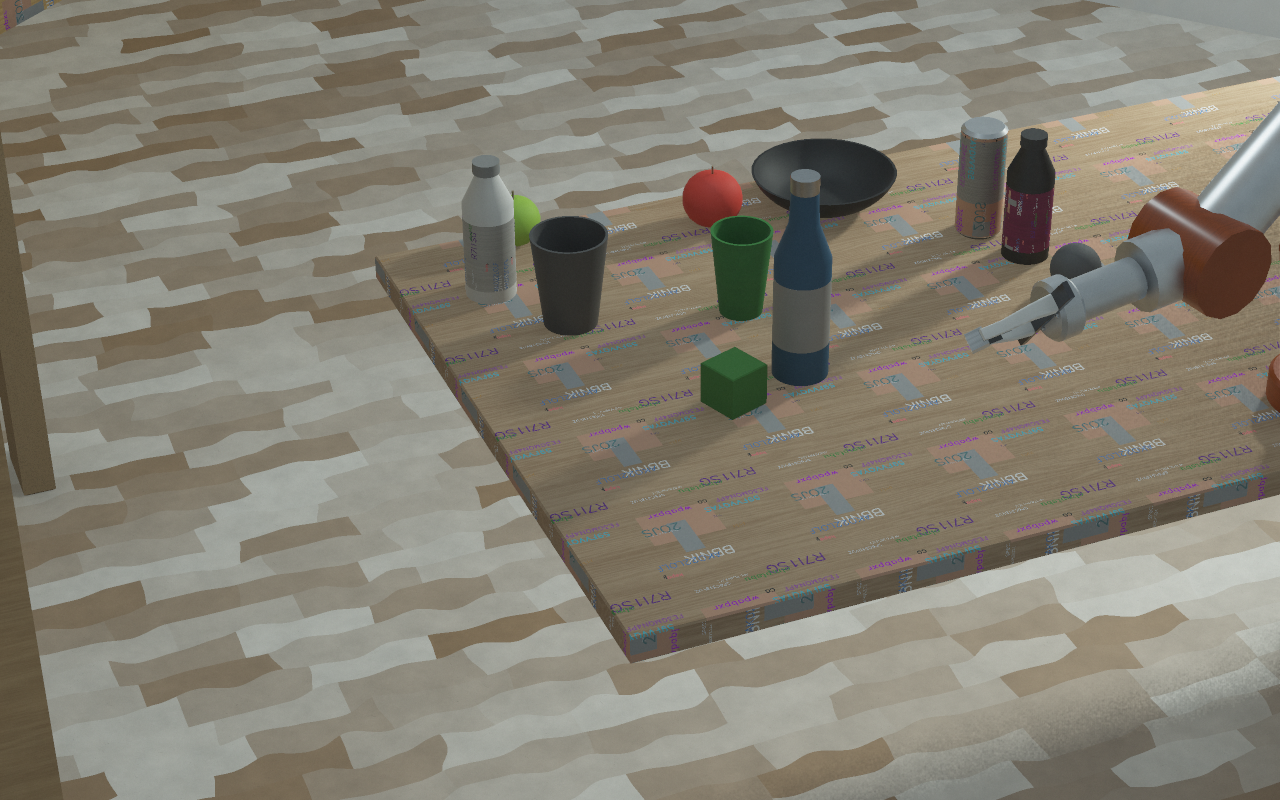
**camera to the block seen at [975, 341] longer than camera to the bottle seen at [1029, 201]? Yes or no?**
No.

**What's the depth of the can seen at [981, 177] in this frame?**
About 2.91 m.

**the depth at the point at [547, 220]?**
About 2.78 m.

**Which is at less depth: the point at [1043, 236] or the point at [179, 400]?**
The point at [1043, 236].

**Using depth, how far is the block seen at [975, 341] from the can seen at [981, 177]?**
About 0.62 m.

